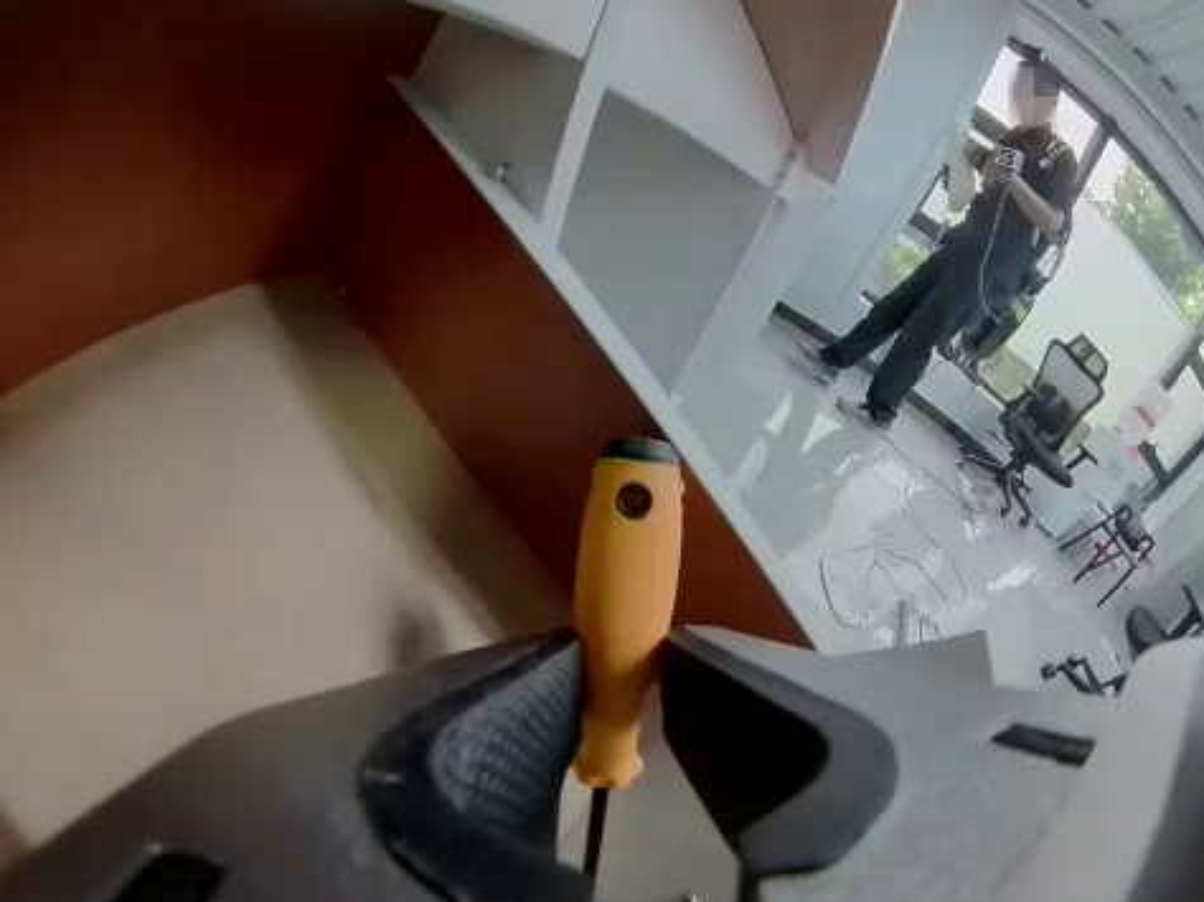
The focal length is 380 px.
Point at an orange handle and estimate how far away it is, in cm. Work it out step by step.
Location: (628, 557)
Edges: (575, 608), (671, 618)
Apparent size = √((671 − 575)² + (618 − 608)²) = 97 px
True size ≈ 2.5 cm
Depth = focal length × true size ÷ apparent size = 380 × 2.5 ÷ 97 = 9.8 cm
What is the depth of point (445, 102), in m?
0.098
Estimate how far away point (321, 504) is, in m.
0.122
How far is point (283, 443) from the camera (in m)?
0.119
